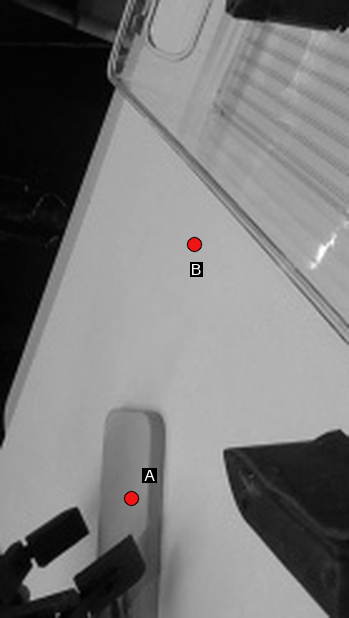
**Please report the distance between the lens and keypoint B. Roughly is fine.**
The camera is 14 inches from keypoint B.

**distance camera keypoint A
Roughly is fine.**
Keypoint A sits about 14 inches away.

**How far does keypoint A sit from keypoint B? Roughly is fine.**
That's roughly 7 inches.

